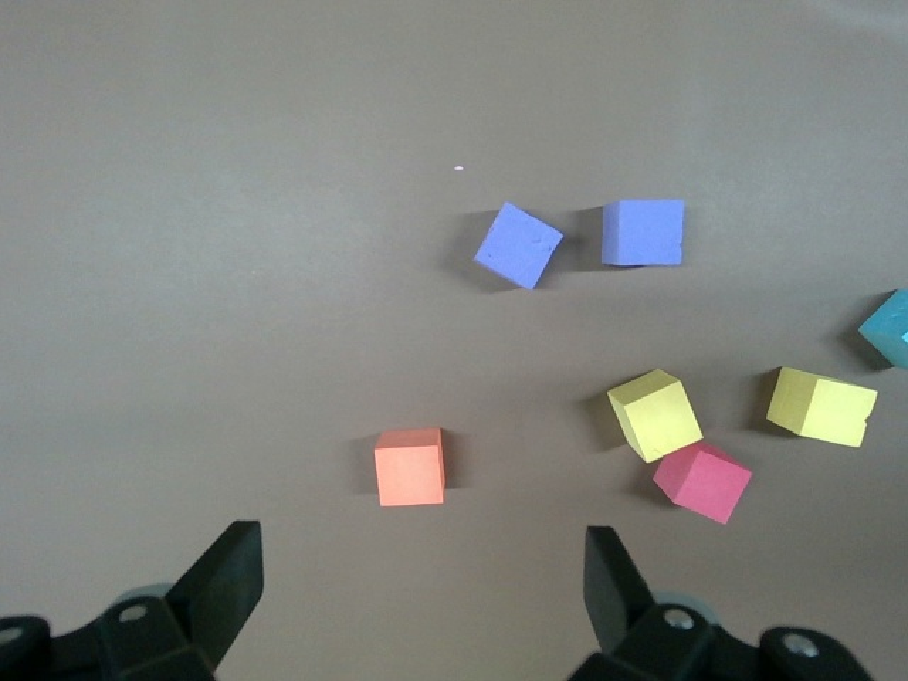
Q: Suppose a detector swapped the horizontal pixel positions of the orange block at (x=407, y=454) and the red matte foam cube at (x=701, y=478), with x growing rightward. Would the x-value it gives the orange block at (x=407, y=454) be too large or too small? Answer in JSON.
A: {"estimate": "too large"}
Q: From the camera's view, which side of the yellow block at (x=657, y=419) should I push, left or right, to slide it toward the orange block at (x=407, y=454)? Answer in JSON.
A: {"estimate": "right"}
Q: Dragging the yellow block at (x=657, y=419) to the left in the image: toward the centre or away from the centre? Answer in JSON.
A: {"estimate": "toward the centre"}
